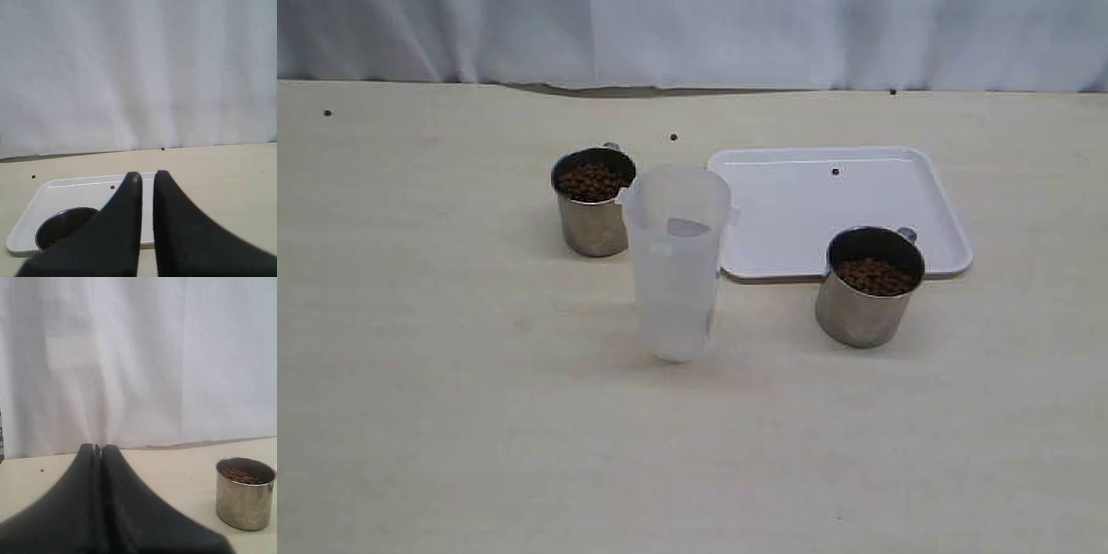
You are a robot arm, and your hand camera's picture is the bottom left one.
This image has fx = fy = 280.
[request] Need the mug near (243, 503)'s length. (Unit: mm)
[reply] about 112mm
